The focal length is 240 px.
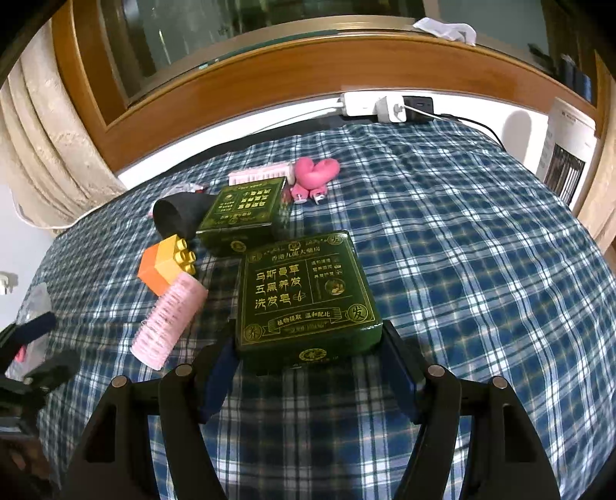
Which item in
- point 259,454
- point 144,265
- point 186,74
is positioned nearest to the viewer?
point 259,454

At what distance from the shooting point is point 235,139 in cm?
38.1

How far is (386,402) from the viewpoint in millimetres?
99

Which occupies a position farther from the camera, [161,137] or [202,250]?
[161,137]

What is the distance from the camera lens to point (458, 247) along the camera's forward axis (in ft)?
0.482

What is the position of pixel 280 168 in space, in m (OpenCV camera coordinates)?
(-0.029, -0.093, 0.226)

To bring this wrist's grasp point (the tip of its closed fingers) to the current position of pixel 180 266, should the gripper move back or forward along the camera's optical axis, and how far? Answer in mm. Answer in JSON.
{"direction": "forward", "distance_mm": 36}

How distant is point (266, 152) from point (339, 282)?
28.5 centimetres

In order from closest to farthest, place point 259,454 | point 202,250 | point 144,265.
point 259,454 → point 144,265 → point 202,250

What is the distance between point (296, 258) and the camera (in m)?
0.124

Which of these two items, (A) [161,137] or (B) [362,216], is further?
(A) [161,137]

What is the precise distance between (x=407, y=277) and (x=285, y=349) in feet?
0.298

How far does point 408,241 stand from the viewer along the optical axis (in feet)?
0.529

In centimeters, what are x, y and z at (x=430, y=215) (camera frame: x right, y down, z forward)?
(10.0, -3.8, 17.5)

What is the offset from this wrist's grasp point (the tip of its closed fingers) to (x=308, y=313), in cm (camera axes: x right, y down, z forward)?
(-0.1, -1.4, -2.8)

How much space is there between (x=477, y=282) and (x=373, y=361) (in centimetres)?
8.7

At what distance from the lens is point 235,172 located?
239mm

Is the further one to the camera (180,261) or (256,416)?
(180,261)

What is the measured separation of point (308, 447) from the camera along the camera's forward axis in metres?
0.090

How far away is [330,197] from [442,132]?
0.805ft

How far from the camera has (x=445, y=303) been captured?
12.4 cm

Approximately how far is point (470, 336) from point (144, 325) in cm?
20.4

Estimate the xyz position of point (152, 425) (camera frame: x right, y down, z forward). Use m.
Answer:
(-0.104, 0.109, 0.102)

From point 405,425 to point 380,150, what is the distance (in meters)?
0.282

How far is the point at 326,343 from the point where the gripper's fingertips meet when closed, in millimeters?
35

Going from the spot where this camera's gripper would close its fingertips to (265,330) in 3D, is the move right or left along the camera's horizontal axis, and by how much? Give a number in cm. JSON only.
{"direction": "left", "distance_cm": 2.0}

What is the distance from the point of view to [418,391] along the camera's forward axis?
0.210ft
